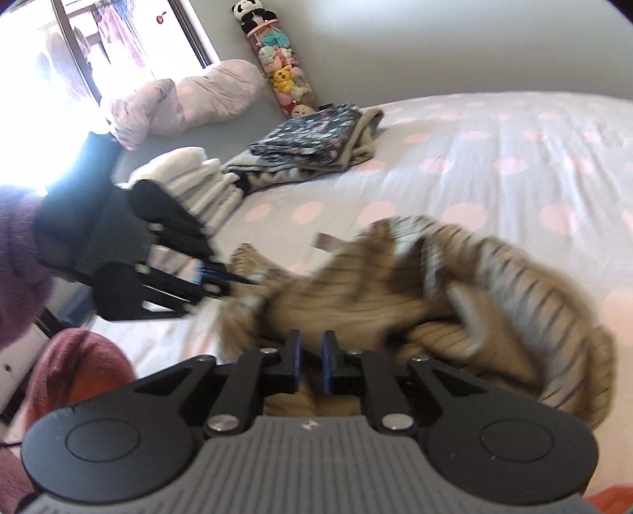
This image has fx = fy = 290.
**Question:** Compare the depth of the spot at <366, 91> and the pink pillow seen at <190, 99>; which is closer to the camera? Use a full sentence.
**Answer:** Of the spot at <366, 91> and the pink pillow seen at <190, 99>, the lower depth value goes to the pink pillow seen at <190, 99>.

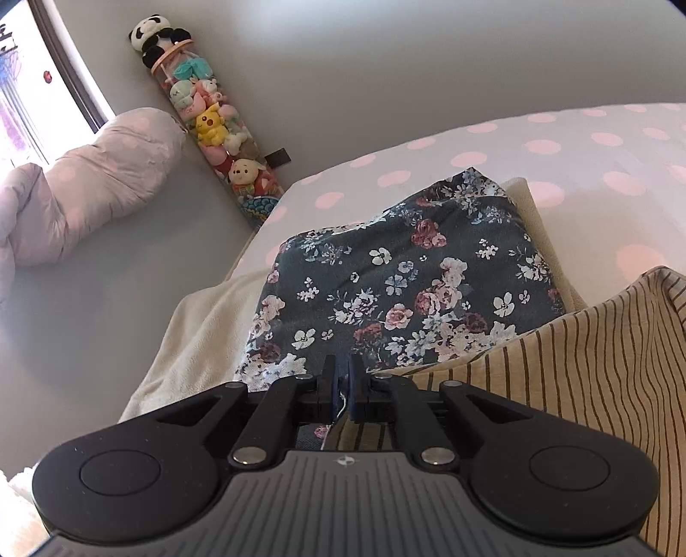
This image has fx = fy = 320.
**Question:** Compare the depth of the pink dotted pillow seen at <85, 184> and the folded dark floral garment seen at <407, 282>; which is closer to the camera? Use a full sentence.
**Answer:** Of the pink dotted pillow seen at <85, 184> and the folded dark floral garment seen at <407, 282>, the lower depth value goes to the folded dark floral garment.

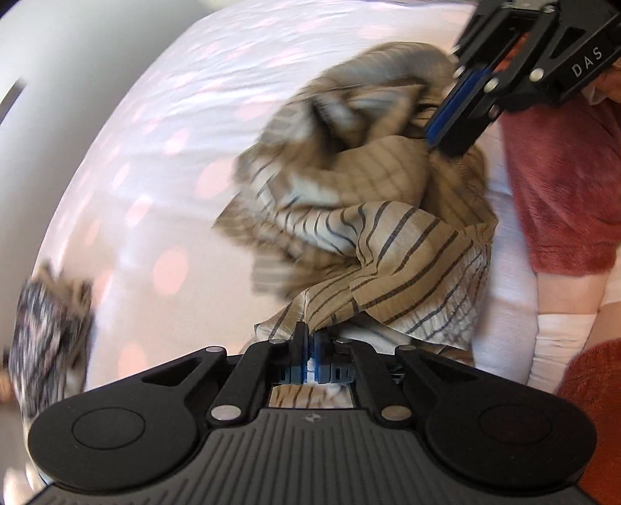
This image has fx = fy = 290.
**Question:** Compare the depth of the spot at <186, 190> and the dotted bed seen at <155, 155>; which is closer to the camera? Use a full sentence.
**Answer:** Of the spot at <186, 190> and the dotted bed seen at <155, 155>, the lower depth value goes to the spot at <186, 190>.

